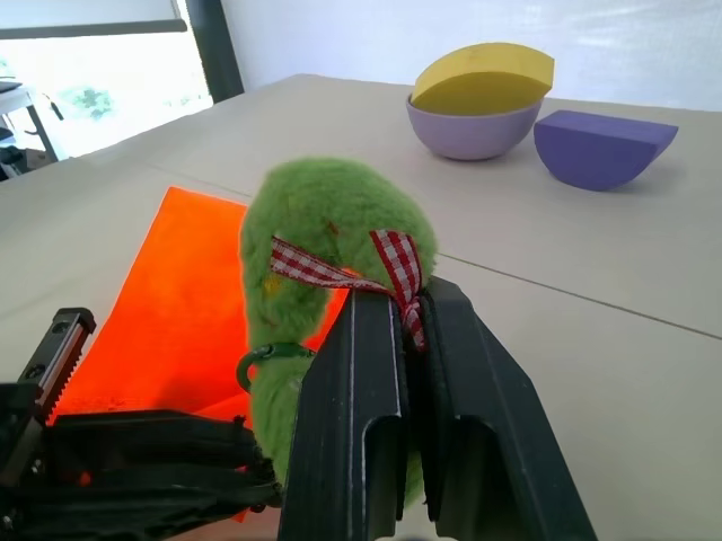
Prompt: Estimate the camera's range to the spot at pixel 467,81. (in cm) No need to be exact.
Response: roughly 44 cm

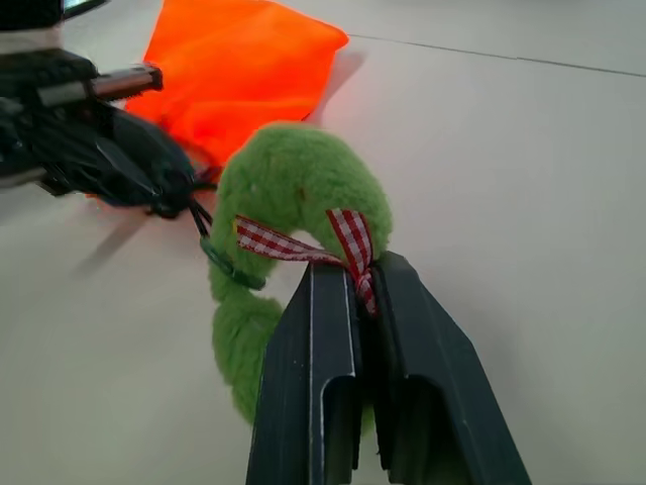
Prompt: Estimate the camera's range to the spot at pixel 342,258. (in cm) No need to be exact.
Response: roughly 9 cm

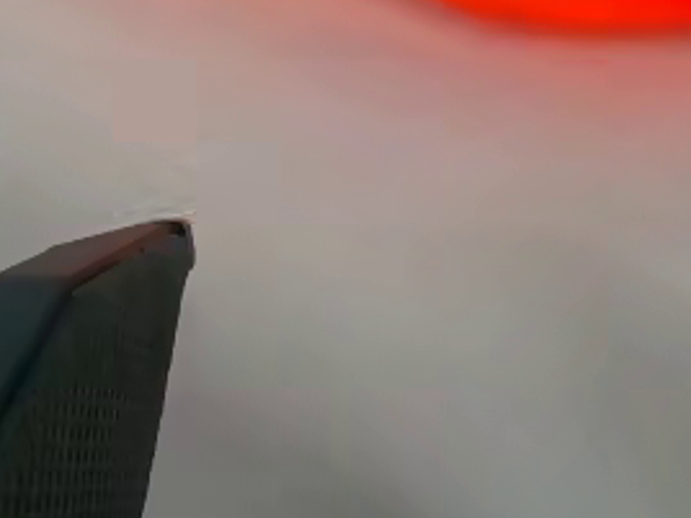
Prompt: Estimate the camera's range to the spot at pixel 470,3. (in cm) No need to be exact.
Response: roughly 19 cm

